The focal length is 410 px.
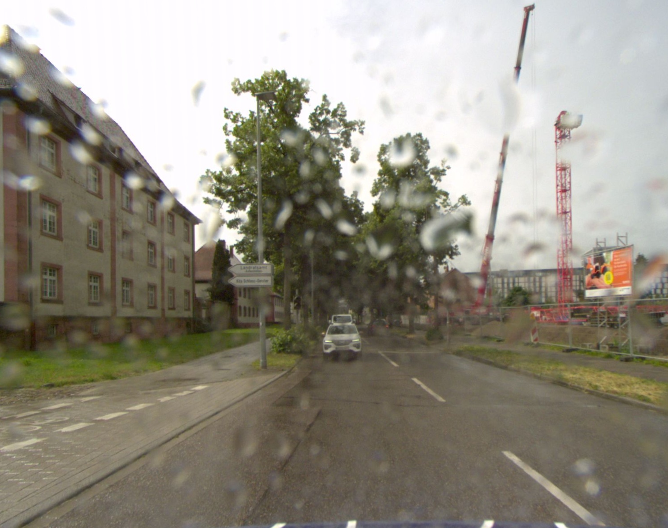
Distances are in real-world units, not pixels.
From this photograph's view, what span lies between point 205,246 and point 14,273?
4610 cm

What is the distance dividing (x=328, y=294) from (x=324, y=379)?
53457 millimetres

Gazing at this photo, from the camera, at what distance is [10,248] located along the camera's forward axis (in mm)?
19223

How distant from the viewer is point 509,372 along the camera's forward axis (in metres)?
12.2

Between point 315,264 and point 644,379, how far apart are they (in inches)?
1272

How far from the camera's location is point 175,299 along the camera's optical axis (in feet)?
120

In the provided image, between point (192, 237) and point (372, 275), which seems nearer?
point (192, 237)

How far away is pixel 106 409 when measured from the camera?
7740mm

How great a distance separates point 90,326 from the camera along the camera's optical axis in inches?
943

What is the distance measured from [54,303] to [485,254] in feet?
230

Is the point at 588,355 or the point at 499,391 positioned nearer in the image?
the point at 499,391

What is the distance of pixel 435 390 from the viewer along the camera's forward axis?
8.99 metres

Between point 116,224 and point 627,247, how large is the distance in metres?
28.6

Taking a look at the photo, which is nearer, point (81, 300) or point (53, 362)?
point (53, 362)

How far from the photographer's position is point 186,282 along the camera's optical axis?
3935 cm

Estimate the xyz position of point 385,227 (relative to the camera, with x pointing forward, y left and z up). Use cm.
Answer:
(2773, -358, 231)

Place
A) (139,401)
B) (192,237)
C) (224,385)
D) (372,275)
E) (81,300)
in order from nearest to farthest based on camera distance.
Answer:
(139,401), (224,385), (81,300), (192,237), (372,275)

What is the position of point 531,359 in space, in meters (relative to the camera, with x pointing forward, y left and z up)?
(13.72, -7.05, -3.39)

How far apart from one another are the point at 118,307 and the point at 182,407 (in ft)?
74.6

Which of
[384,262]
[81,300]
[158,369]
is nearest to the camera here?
[158,369]

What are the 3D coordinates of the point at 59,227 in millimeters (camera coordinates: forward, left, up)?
(22252, 14194, 1781)

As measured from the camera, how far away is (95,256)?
25184 mm

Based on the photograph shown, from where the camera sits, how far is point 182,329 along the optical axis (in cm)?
3758
